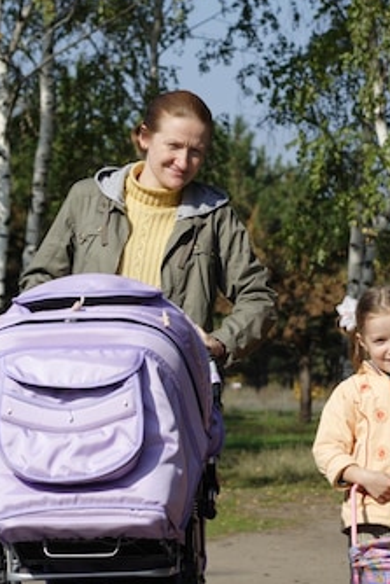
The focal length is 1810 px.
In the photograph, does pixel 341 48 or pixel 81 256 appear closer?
pixel 81 256

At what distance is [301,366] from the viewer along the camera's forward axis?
175 feet

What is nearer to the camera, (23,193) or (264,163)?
(23,193)

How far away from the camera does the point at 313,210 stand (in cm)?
2760

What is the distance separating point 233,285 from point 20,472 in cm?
134

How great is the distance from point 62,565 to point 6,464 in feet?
1.39

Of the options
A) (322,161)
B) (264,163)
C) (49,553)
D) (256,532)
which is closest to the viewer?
(49,553)

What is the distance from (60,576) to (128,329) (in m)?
0.78

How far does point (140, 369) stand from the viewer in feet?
17.6

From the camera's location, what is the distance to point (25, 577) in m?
5.48

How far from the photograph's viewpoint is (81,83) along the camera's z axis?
91.4 feet

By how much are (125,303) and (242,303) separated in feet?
2.38

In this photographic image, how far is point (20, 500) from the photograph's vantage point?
5.27 meters

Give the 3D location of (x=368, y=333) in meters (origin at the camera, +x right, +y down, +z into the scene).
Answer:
(0.61, 0.14, 6.34)

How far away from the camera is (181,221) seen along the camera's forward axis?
248 inches

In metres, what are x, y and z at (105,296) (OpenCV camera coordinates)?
(-0.28, 0.01, 5.62)

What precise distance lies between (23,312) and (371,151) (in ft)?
61.0

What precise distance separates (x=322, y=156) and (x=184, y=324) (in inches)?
787

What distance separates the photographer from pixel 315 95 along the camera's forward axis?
26108 mm

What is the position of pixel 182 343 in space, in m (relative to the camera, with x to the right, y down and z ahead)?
(-0.04, 0.16, 5.51)

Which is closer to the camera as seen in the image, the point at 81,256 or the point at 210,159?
the point at 81,256

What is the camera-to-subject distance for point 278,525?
16.9m

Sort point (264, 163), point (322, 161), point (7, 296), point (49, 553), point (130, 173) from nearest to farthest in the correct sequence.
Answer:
point (49, 553) → point (130, 173) → point (322, 161) → point (7, 296) → point (264, 163)
